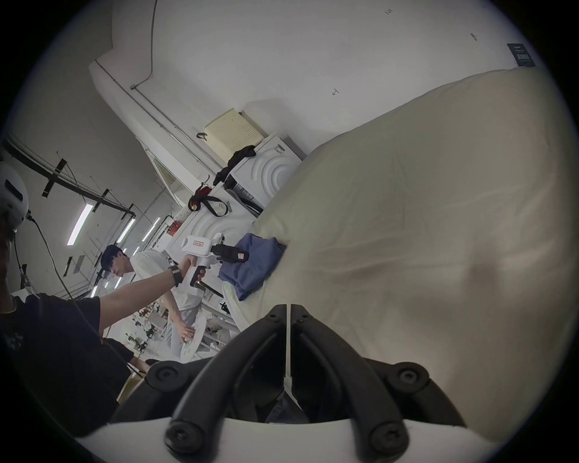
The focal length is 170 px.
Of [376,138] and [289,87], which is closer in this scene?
[376,138]

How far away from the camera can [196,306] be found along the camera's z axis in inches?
38.32

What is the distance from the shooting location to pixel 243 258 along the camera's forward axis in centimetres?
51.7

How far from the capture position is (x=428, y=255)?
15.9 centimetres

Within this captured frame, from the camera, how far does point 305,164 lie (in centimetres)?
104.9

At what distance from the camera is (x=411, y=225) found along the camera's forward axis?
206 mm

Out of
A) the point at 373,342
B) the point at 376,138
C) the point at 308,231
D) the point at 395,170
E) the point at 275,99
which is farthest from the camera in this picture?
the point at 275,99

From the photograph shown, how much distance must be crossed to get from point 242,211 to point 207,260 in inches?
24.17

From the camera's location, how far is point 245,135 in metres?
1.350

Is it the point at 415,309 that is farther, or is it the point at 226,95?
the point at 226,95

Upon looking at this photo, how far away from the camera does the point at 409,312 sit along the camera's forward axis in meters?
0.140

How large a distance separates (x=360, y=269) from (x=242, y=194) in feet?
3.625

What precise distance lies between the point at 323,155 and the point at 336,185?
502 millimetres

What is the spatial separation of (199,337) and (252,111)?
1760mm

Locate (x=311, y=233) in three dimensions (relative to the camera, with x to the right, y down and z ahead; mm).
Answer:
(53, 5, 419)

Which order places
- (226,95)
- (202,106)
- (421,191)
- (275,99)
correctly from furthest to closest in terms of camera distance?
(202,106), (226,95), (275,99), (421,191)

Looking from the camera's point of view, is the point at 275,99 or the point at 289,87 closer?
the point at 289,87

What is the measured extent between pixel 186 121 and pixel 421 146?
7.978 feet

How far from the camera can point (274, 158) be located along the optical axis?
1.249 m

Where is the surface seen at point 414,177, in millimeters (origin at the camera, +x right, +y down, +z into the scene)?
(232, -100, 254)

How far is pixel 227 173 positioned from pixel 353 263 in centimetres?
125.9

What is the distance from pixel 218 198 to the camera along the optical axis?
1024 millimetres

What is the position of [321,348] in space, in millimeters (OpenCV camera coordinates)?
(13, 49, 60)
